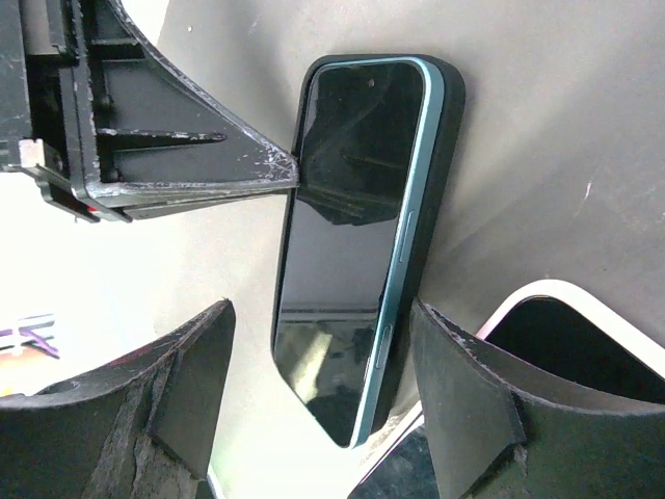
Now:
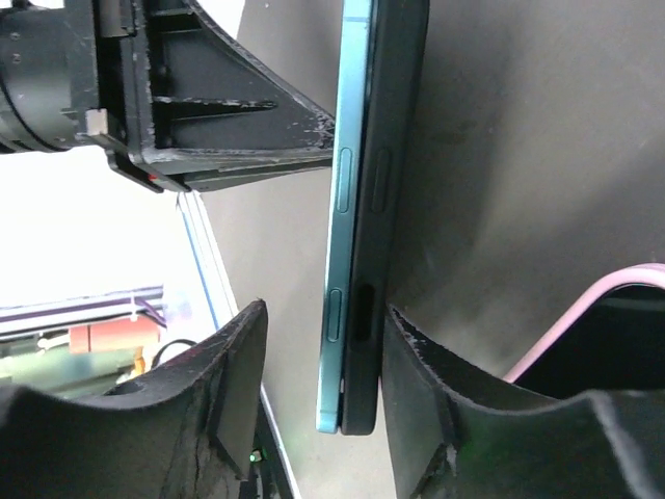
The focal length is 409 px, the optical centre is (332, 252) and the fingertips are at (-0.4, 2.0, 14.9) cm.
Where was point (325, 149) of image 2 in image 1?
[276, 181]
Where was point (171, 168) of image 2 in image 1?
[117, 202]
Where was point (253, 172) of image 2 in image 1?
[199, 202]
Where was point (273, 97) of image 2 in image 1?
[222, 129]
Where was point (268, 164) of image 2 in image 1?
[218, 196]
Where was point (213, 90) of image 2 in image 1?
[159, 122]
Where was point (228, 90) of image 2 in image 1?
[174, 122]
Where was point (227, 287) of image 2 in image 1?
[142, 313]
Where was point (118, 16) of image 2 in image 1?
[47, 31]
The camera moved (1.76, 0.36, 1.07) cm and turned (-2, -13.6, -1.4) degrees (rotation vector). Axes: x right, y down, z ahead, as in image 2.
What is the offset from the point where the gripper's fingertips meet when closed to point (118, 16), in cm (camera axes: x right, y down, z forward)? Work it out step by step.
In image 1: (47, 31)
Lens distortion: small
With the camera's turn undone = (47, 31) rotated by (2, 13.6, 1.4) degrees = (174, 35)
Shift in x = 174 - 118 = 56 px
Pixels from centre = 174 - 332 = -158 px
Depth = (focal length * move right - pixels from centre * move ahead) / shift = (409 * 1.76 - (-158) * 1.07) / 56 = (719.84 - (-169.06)) / 56 = 888.9 / 56 = 15.9 cm
Right of the camera ≈ -8.4 cm
Down from the camera ≈ -9.4 cm
Offset = (right, down, depth) - fingertips = (-8.4, -9.4, 15.9) - (-0.4, 2.0, 14.9) = (-8.0, -11.4, 1.0) cm
If I closed now, would that point be between the fingertips? no
